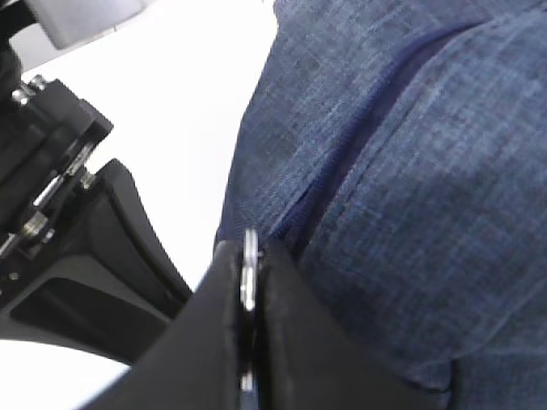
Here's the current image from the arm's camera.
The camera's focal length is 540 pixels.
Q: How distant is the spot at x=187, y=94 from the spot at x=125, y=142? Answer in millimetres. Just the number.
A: 91
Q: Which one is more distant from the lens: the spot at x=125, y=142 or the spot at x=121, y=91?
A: spot at x=121, y=91
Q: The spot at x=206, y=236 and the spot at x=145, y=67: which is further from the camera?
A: spot at x=145, y=67
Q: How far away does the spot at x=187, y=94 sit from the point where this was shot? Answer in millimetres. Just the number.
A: 561
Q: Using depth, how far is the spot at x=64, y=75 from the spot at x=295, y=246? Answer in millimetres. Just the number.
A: 616
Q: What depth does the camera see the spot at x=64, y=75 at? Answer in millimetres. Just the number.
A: 650
